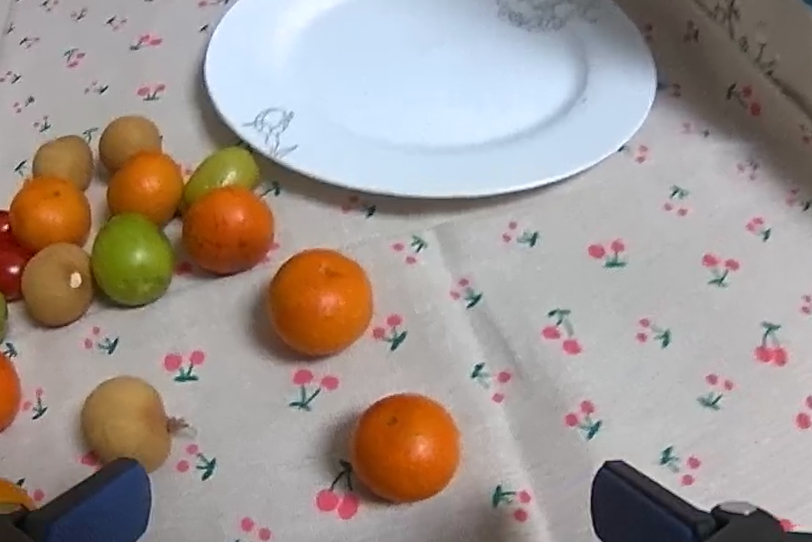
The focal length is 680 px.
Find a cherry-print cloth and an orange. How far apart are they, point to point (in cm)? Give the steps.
Cherry-print cloth: at (781, 304), depth ≈ 21.6 cm
Orange: at (321, 300), depth ≈ 20.1 cm
Gap in the image plane ≈ 16.5 cm
Depth gap = 21.6 − 20.1 = 1.5 cm
Straight-line distance = √(gap in the image plane² + depth gap²) = √(16.5² + 1.5²) = 16.6 cm
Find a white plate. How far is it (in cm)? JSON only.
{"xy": [432, 70], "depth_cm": 29.4}
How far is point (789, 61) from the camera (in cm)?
23.0
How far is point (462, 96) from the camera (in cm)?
28.2
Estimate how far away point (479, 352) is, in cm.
21.5
